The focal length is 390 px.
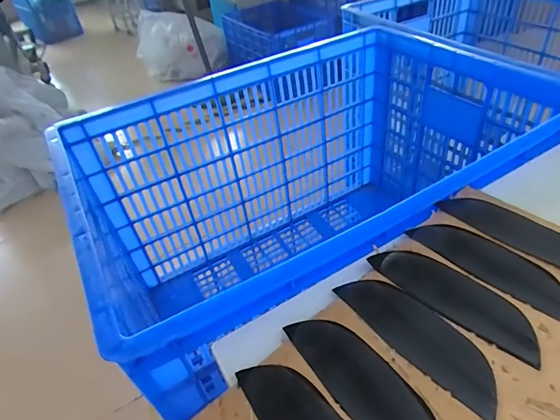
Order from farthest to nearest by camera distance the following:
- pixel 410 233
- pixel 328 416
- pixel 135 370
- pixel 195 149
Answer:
pixel 195 149, pixel 410 233, pixel 135 370, pixel 328 416

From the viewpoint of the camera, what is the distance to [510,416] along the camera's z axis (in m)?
0.251

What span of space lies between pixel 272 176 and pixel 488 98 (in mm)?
447

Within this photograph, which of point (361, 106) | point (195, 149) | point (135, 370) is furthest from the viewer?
point (361, 106)

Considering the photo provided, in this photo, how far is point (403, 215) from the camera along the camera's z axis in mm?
395

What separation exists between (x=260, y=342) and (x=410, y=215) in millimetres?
197

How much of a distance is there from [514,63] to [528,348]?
51.8 cm

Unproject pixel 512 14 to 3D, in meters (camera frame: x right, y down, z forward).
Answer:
(0.648, -0.545, 1.059)

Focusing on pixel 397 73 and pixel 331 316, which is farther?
pixel 397 73

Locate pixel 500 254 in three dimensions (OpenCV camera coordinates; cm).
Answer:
(19.8, 4.0, 34.3)

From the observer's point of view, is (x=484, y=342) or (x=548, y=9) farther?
(x=548, y=9)

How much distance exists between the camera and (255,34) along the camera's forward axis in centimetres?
235.7

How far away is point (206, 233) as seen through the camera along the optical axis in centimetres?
86.3

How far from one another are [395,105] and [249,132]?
1.090 feet

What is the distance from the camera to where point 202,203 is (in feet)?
2.667

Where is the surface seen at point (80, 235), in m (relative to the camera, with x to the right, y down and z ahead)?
(-0.203, 0.026, 0.406)

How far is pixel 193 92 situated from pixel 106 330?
483 mm

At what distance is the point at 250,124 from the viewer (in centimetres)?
78.2

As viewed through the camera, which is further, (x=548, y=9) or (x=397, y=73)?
(x=548, y=9)

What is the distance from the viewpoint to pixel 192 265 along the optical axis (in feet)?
2.942

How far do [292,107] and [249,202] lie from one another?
227 mm

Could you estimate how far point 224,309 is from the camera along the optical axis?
0.335m

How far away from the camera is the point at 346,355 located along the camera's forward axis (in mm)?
300
